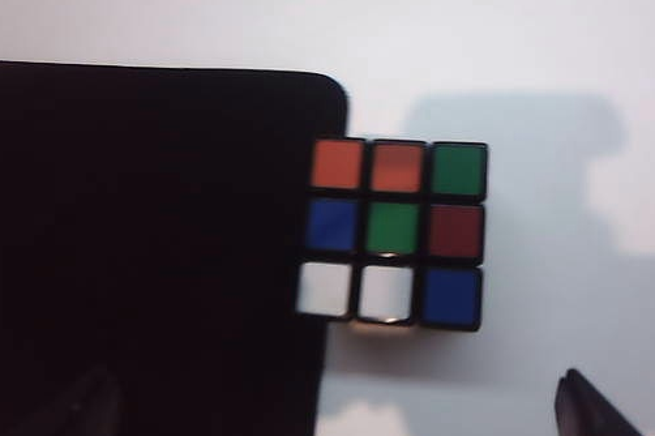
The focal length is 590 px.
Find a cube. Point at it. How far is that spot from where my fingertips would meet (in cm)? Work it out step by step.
Where the fingertips would meet: at (340, 391), depth ≈ 9.6 cm
Cube: at (393, 221), depth ≈ 18.7 cm
Forward = object depth - fingertip depth = 18.7 - 9.6 = 9.1 cm
Right of the fingertips ≈ 0.8 cm
Down from the fingertips ≈ -1.8 cm
Total distance = √(forward² + right² + down²) = √(9.1² + 0.8² + (-1.8)²) = 9.3 cm
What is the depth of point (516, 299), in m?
0.234
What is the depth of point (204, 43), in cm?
27.0
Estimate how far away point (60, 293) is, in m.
0.250
